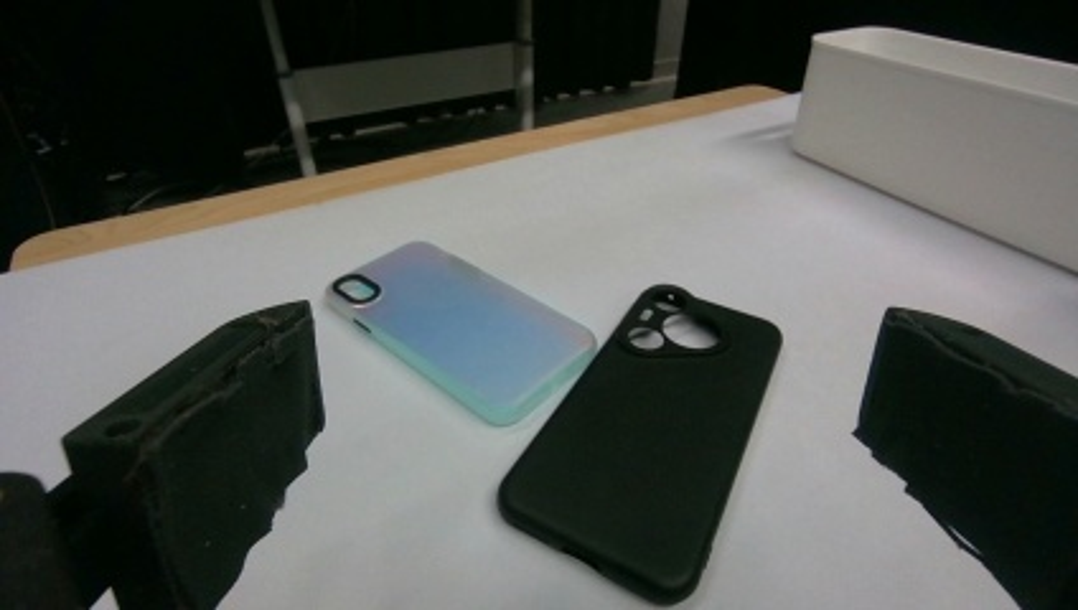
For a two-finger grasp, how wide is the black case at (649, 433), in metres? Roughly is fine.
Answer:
Approximately 0.08 m.
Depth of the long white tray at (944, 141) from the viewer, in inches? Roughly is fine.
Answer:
Approximately 15 in.
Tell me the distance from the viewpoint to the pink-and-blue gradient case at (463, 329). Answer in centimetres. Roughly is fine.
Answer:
Approximately 29 cm.
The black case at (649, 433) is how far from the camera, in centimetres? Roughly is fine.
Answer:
Approximately 23 cm.
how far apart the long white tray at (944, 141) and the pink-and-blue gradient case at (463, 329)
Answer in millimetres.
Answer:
Approximately 355 mm.
